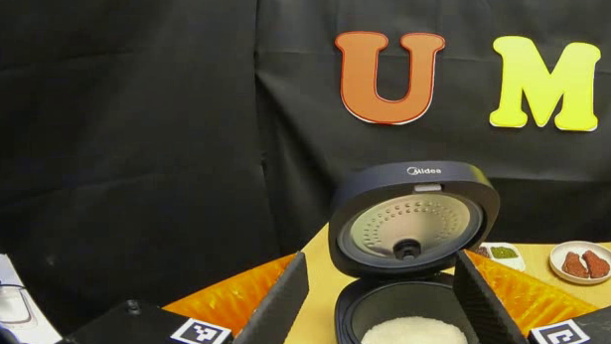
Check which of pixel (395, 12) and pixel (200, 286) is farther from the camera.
It would be pixel (200, 286).
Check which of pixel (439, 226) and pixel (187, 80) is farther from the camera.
It would be pixel (187, 80).
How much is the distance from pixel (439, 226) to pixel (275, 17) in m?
Straight line: 0.838 m.
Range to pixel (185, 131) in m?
It's about 0.827 m away.
